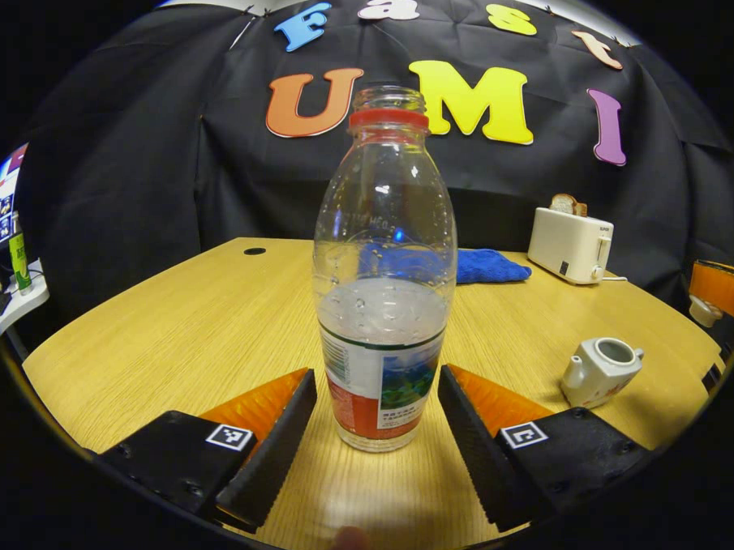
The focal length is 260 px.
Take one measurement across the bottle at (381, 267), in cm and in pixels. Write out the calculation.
Physical size ≈ 5.4 cm
Edge pixels: (313, 265), (456, 271)
Size in pixels = √((456 − 313)² + (271 − 265)²) = 143 px
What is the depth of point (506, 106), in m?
0.492
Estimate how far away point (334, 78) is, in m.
0.535
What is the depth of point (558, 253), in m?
0.440
